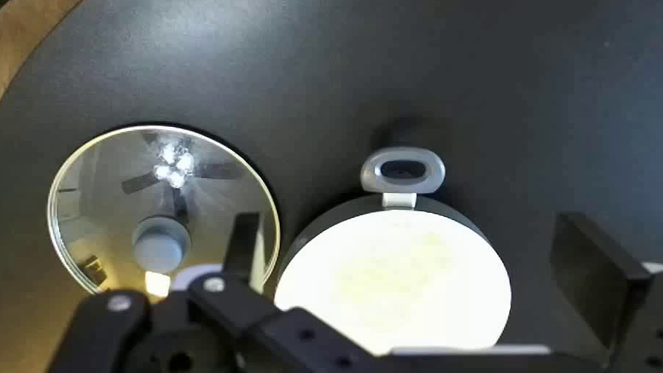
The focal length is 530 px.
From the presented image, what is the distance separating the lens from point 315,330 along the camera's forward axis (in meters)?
0.093

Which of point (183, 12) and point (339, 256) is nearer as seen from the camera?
point (183, 12)

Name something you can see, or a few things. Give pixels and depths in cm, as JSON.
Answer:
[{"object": "pot", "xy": [394, 269], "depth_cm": 63.9}, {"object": "lid", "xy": [204, 210], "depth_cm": 60.7}]

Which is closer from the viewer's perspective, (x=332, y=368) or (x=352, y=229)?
(x=332, y=368)

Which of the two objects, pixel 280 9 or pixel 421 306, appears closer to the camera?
pixel 280 9

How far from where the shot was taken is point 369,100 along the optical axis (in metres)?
0.558

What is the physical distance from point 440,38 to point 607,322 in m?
0.439

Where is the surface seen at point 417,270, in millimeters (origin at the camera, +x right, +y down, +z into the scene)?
(100, 98, 628)

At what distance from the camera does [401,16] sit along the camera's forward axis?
0.522 metres

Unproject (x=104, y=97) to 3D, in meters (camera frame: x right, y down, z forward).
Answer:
(-0.236, -0.093, 0.546)

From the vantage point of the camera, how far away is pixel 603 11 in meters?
0.528

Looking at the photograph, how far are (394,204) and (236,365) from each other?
47.5cm

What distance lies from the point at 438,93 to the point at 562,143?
0.150m

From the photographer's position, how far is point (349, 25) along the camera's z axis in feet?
1.718

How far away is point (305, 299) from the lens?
628mm

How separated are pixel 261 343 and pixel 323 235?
473 millimetres

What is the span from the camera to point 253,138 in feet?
1.875

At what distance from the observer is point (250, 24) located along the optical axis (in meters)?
0.520
